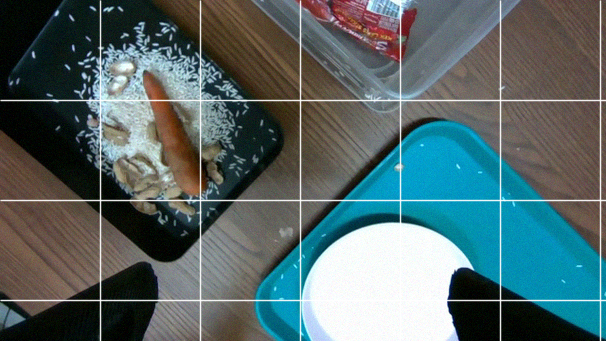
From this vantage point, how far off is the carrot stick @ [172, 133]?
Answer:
about 11.8 in
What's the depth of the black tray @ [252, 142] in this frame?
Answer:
about 12.5 in
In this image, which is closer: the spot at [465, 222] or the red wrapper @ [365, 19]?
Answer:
the red wrapper @ [365, 19]
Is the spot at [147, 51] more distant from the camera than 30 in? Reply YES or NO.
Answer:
NO
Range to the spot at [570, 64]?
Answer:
about 11.6 in
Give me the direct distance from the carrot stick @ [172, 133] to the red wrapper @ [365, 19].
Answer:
about 8.2 in
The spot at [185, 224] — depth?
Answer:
about 13.4 in
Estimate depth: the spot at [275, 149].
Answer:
about 12.5 in
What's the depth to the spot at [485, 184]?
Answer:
about 12.4 in
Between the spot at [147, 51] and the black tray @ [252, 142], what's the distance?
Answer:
about 5.4 in
